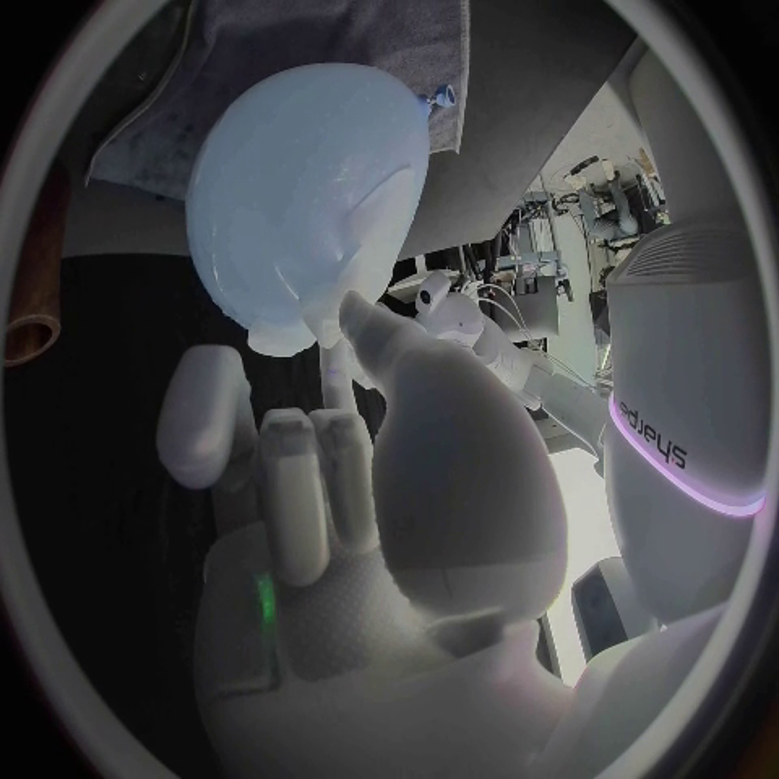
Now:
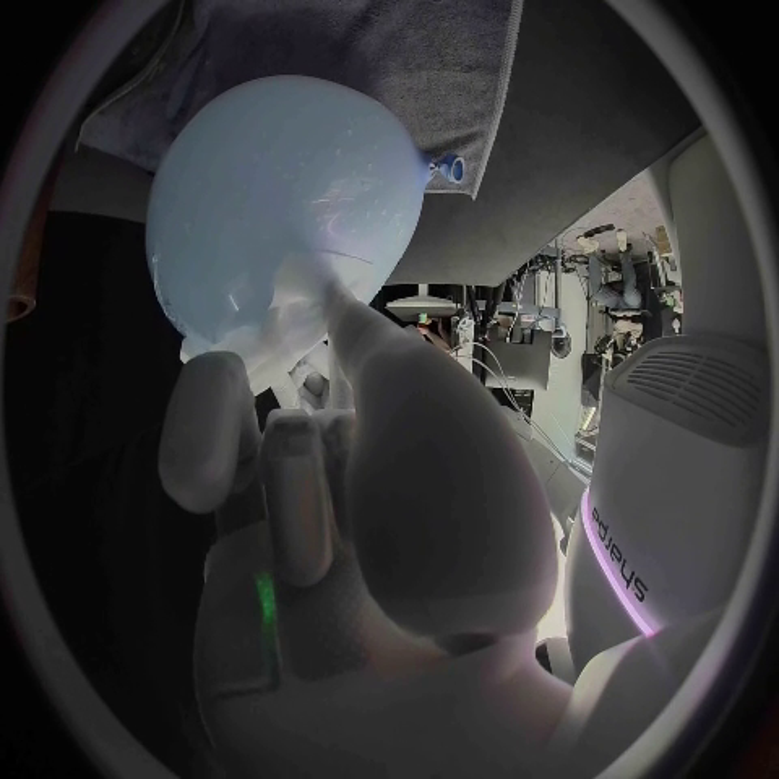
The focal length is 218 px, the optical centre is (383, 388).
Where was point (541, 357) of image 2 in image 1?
[548, 304]
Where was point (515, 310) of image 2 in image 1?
[514, 263]
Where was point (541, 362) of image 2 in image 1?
[549, 309]
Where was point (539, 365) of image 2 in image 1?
[548, 313]
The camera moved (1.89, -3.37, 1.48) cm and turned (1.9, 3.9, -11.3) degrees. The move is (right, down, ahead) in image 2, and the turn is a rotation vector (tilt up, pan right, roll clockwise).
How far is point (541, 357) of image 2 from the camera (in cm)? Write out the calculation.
In image 1: (548, 304)
Lens distortion: too large to triangulate
Depth ≈ 121.3 cm
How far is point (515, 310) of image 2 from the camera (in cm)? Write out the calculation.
In image 1: (514, 263)
Lens distortion: too large to triangulate
Depth ≈ 115.0 cm
